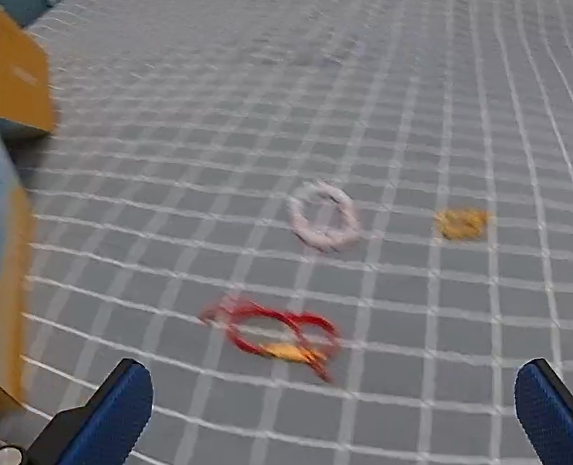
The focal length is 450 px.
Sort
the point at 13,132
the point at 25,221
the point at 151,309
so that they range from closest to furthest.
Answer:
1. the point at 151,309
2. the point at 25,221
3. the point at 13,132

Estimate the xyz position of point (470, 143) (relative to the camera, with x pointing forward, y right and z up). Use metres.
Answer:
(0.484, 0.210, 0.104)

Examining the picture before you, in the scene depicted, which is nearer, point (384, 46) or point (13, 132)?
point (13, 132)

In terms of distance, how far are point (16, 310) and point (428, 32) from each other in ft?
2.50

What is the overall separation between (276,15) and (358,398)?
30.35 inches

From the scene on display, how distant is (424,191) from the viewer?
1.382 feet

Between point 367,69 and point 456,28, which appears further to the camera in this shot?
point 456,28

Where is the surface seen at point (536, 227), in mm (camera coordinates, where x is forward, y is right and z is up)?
(374, 232, 6)

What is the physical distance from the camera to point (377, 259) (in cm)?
36.2

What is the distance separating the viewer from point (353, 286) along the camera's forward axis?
1.124ft

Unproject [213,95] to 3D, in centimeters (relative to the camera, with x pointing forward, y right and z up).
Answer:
(60.1, -10.4, 18.9)

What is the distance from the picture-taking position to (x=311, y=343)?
0.31 metres

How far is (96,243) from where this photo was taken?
1.299 feet

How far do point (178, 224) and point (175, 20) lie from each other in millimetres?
637

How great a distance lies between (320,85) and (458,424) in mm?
485

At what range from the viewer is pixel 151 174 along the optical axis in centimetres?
46.9

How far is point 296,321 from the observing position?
0.32 m

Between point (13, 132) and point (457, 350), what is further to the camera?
point (13, 132)

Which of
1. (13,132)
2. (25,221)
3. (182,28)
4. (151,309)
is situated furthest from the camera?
(182,28)

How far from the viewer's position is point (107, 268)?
1.227 feet

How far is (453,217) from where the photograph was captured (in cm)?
38.9

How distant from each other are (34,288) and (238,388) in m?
0.22

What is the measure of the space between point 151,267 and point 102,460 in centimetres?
30.0
